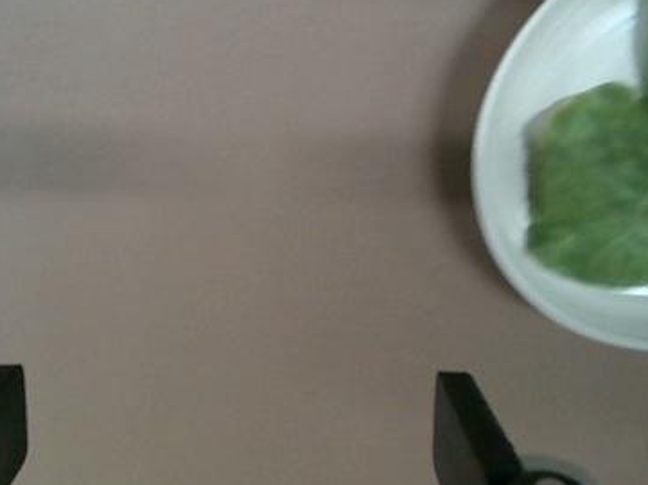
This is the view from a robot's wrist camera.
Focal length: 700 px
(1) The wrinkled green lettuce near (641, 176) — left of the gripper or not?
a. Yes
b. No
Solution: b.
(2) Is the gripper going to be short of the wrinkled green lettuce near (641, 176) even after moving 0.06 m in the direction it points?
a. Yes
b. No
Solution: a.
